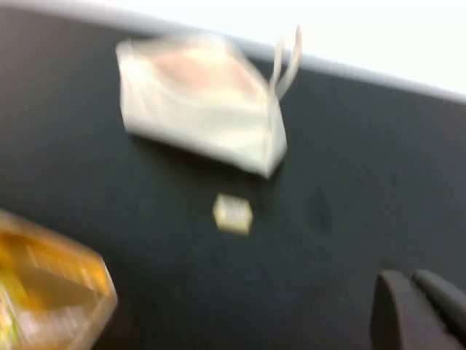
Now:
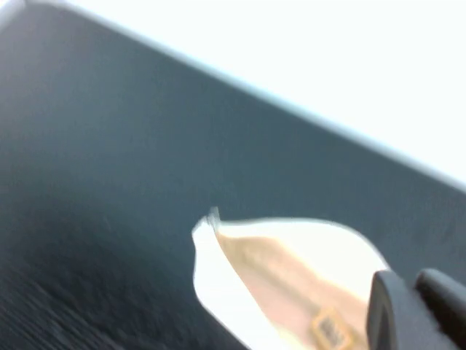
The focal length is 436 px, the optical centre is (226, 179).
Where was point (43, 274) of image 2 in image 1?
out of view
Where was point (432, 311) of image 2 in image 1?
on the gripper
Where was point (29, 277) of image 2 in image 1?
out of view
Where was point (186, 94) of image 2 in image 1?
out of view
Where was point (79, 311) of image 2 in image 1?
[25, 118]
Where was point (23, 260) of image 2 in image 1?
out of view
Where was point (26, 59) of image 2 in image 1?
out of view
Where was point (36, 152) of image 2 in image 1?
out of view
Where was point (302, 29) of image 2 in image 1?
out of view
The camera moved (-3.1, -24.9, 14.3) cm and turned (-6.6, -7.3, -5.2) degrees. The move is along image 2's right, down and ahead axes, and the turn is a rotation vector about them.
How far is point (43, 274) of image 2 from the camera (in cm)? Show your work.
Match in image 1: out of view, so can't triangulate
Estimated depth ≈ 36.8 cm
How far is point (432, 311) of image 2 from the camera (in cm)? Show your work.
Match in image 1: it moves with the camera, so can't triangulate
Estimated depth ≈ 9.7 cm
